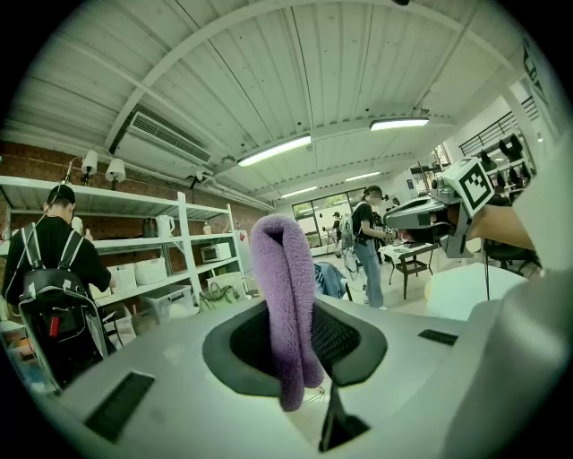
How far is the spot at pixel (x=209, y=130) from me, looking through this camera?
about 1.54 meters

How far is the spot at pixel (x=321, y=203) from me, looking through this camera?
about 5.10 meters

How far is the spot at pixel (x=323, y=114) from me, looking through this camera?
about 1.74 meters

